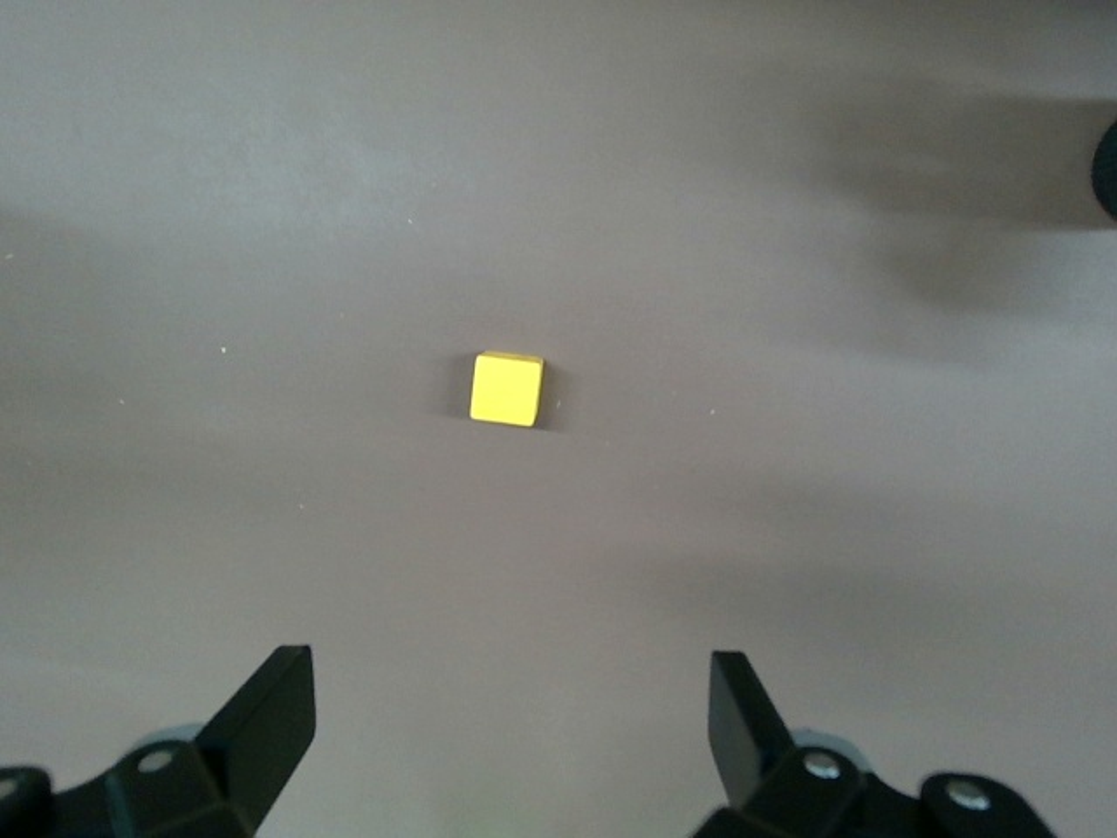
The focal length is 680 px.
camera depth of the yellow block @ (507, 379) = 52.5 centimeters
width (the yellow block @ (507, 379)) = 5.3 centimeters
